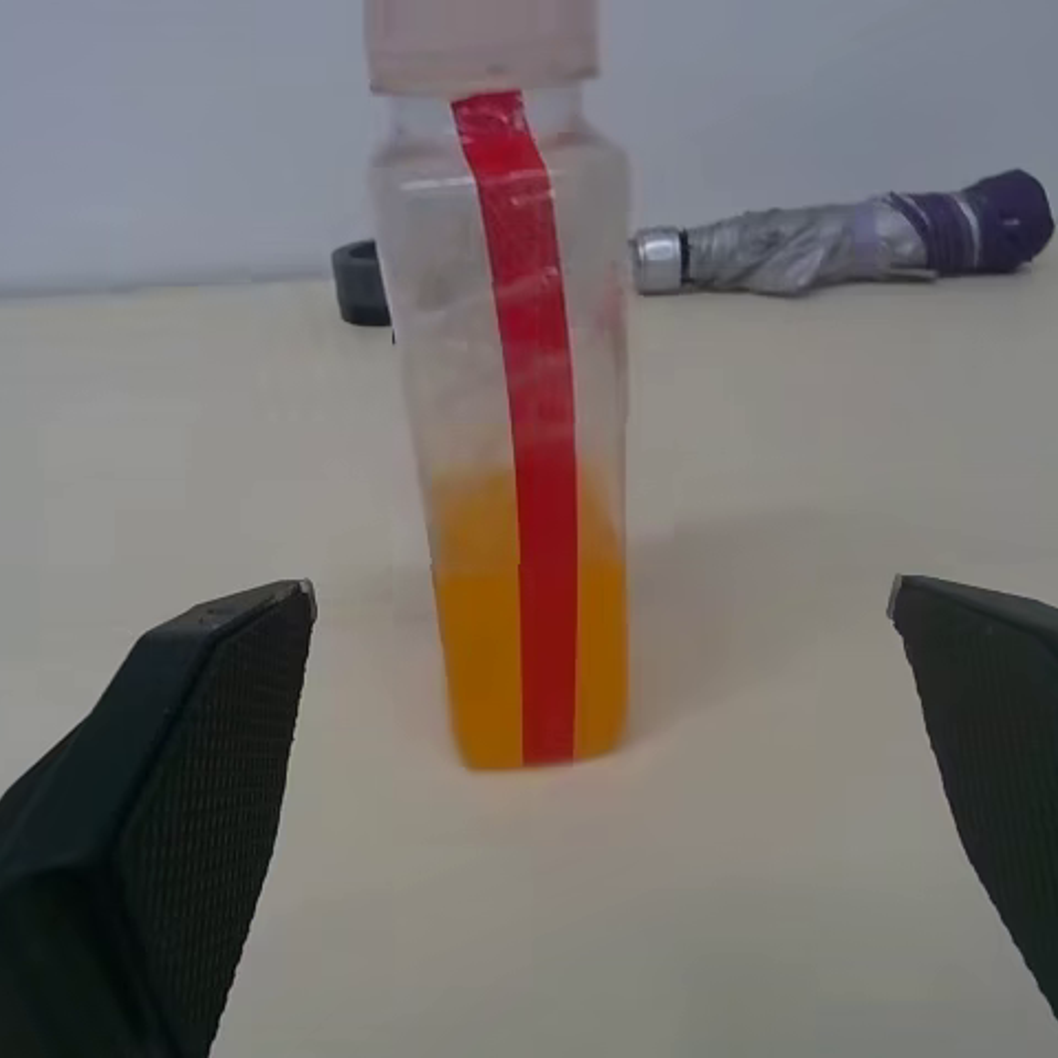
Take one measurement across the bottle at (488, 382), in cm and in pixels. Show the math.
Real size ≈ 3.9 cm
Edges: (406, 385), (624, 379)
Apparent size = √((624 − 406)² + (385 − 379)²) = 218 px
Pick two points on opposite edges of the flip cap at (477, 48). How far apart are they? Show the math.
Real size ≈ 3.6 cm
Edges: (369, 48), (596, 48)
Apparent size = 596 − 369 = 227 px
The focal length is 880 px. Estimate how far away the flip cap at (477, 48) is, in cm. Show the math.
Distance from the camera = focal length × real size / apparent size = 880 × 3.6 / 227 = 14.0 cm
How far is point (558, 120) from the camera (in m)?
0.14
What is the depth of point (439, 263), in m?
0.14
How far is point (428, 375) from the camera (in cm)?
15.1
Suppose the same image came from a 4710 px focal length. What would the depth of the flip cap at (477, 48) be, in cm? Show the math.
Distance from the camera = focal length × real size / apparent size = 4710 × 3.6 / 227 = 74.7 cm
